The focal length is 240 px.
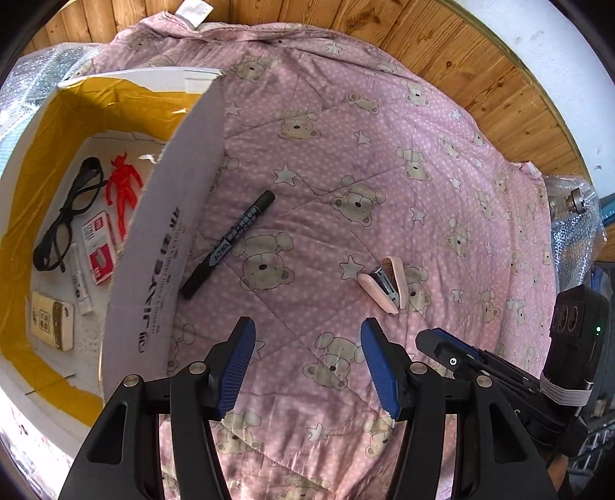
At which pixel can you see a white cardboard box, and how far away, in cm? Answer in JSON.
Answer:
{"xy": [165, 239], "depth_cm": 13.8}

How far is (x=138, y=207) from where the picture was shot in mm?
93

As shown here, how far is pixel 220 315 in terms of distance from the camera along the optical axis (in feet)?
0.68

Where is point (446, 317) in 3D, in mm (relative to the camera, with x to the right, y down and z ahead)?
(183, 76, 267)

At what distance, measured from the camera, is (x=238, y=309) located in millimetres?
214

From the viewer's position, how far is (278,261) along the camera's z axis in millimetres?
231

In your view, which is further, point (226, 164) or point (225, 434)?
point (226, 164)

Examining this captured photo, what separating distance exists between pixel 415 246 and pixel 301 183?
0.16 meters

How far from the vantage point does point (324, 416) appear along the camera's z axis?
21.0 centimetres

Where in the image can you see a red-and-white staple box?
[99, 246]

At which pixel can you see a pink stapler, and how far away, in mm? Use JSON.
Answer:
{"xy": [384, 283], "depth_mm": 237}

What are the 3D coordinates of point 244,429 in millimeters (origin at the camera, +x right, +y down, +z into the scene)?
(-64, 171, 190)

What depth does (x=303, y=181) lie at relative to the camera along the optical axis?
0.833 feet

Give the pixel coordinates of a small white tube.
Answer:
[81, 281]

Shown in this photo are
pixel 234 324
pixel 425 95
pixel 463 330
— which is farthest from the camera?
pixel 425 95

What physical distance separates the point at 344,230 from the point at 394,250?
66mm

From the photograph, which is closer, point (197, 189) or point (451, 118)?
point (197, 189)

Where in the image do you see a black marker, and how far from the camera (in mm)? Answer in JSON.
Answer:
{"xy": [229, 244], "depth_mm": 214}

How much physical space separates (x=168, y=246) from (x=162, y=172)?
0.188 ft

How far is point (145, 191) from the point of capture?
0.10 meters

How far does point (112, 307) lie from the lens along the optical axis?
8.3cm

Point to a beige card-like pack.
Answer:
(52, 325)

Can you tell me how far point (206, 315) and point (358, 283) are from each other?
0.16m
